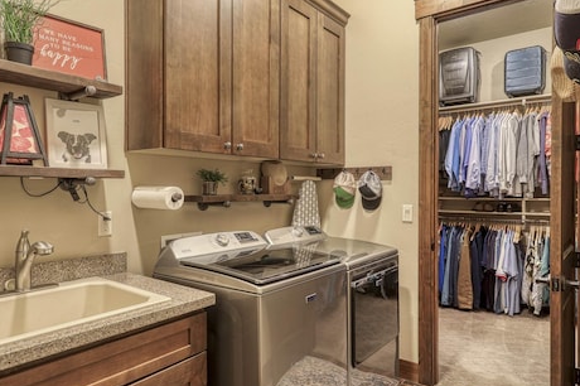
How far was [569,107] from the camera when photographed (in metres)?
1.71

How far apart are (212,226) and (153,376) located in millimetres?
1153

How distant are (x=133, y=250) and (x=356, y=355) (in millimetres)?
1230

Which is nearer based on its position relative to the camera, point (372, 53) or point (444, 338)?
point (372, 53)

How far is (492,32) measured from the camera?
4.53 m

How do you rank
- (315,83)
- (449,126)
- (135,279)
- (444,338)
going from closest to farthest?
(135,279) < (315,83) < (444,338) < (449,126)

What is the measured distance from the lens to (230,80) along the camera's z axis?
2081mm

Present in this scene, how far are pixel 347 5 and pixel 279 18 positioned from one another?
90 cm

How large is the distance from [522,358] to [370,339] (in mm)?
1724

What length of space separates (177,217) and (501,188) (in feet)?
10.8

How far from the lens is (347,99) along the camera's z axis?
307 centimetres

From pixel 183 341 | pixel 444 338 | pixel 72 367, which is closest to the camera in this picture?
pixel 72 367

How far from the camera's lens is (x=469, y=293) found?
14.4 ft

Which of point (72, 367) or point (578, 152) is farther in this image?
point (578, 152)

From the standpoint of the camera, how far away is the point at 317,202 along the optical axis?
309 centimetres

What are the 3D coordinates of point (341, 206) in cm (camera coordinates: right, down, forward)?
(37, 10, 308)

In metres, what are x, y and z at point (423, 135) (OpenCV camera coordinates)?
(0.85, -0.36, 2.72)

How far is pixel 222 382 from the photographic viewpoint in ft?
5.22

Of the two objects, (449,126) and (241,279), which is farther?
(449,126)

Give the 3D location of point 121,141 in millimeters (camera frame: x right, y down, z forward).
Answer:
(-798, -240, 1902)

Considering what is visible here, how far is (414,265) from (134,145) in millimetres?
1913

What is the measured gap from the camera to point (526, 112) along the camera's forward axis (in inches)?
165

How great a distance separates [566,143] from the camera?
5.46 ft
